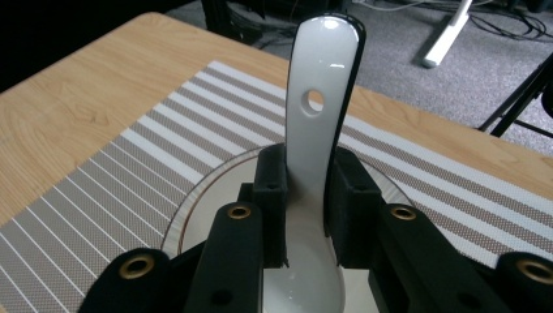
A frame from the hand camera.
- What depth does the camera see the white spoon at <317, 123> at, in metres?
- The camera is 0.088 m from the white spoon at <317, 123>.
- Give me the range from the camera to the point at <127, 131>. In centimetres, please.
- Looks like 30.1 cm.
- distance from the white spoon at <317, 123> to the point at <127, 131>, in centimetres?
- I get 27.4 cm.
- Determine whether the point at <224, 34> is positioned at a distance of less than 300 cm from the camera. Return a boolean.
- true
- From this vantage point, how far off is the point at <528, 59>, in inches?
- Estimated at 49.5 in.
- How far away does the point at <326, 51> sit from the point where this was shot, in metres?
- Around 0.079 m.
